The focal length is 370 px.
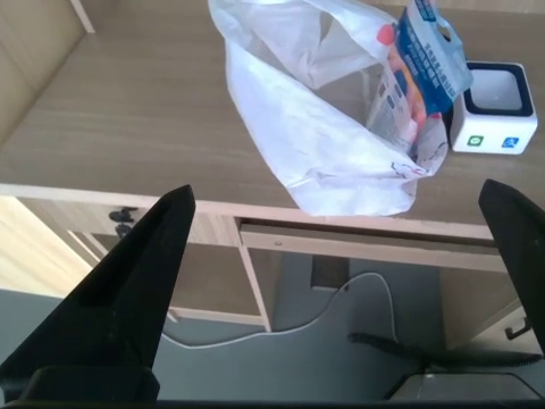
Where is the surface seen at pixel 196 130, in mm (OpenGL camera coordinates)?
(-102, 100, -517)

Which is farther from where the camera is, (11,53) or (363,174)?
(11,53)

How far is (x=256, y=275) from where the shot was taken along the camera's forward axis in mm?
715

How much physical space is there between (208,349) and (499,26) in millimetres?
987

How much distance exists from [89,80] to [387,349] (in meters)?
0.916

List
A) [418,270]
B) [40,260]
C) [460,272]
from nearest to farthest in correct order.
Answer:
[40,260] < [460,272] < [418,270]

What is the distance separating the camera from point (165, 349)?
1.035 m

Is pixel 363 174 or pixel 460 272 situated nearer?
pixel 363 174

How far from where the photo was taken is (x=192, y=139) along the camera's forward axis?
0.508 m

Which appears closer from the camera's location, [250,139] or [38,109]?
[250,139]

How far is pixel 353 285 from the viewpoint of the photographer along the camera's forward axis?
3.598 feet

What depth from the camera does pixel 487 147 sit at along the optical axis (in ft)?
1.500

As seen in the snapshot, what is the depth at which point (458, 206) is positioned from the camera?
43.1cm

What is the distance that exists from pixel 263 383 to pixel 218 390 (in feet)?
0.383

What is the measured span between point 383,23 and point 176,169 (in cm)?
30.3

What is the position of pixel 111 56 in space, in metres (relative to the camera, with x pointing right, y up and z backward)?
(-0.256, 0.236, -0.618)

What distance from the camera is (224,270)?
1.017m

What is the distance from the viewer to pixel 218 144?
50.0 centimetres

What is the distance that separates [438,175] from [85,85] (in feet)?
1.704

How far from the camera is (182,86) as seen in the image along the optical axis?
569 mm

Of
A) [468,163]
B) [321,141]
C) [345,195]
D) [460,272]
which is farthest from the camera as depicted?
[460,272]

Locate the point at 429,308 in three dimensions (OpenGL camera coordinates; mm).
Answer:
(448, -298, -1041)

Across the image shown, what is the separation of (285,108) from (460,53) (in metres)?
0.171
